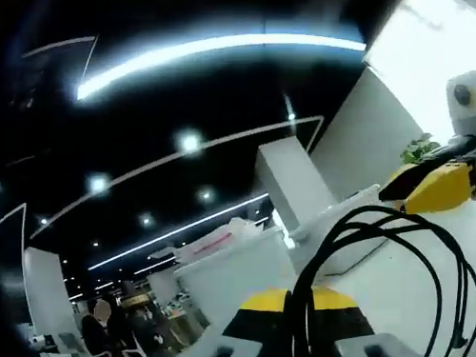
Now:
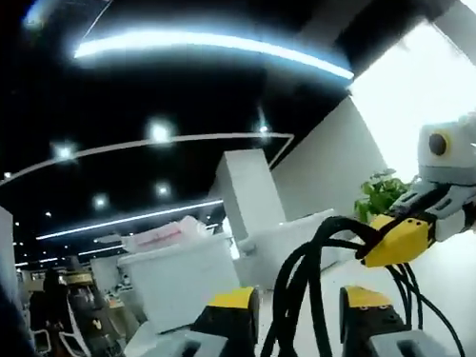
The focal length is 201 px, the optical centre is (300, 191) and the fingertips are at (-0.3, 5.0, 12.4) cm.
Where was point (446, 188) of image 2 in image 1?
out of view
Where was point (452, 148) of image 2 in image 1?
out of view
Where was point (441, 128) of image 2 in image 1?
[463, 78]
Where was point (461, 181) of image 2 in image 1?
out of view
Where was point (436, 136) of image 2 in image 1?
[459, 86]
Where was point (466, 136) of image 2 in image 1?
out of view
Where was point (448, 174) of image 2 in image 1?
out of view
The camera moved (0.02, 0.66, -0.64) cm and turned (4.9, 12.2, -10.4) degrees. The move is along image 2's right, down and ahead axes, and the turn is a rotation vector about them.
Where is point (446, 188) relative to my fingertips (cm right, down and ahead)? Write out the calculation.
In image 1: out of view, so can't triangulate
Depth ≈ 17.3 cm
Right of the camera ≈ 15.7 cm
Down from the camera ≈ -0.3 cm
From the fingertips = (right, down, depth) - fingertips = (15.7, -0.3, 17.3) - (-0.3, 5.0, 12.4) = (16.0, -5.3, 4.9) cm
Between the fingers? no
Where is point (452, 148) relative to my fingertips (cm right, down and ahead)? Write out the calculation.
In image 1: out of view, so can't triangulate
Depth ≈ 15.5 cm
Right of the camera ≈ 15.3 cm
Down from the camera ≈ -4.2 cm
From the fingertips = (right, down, depth) - fingertips = (15.3, -4.2, 15.5) - (-0.3, 5.0, 12.4) = (15.6, -9.2, 3.1) cm
Between the fingers? no
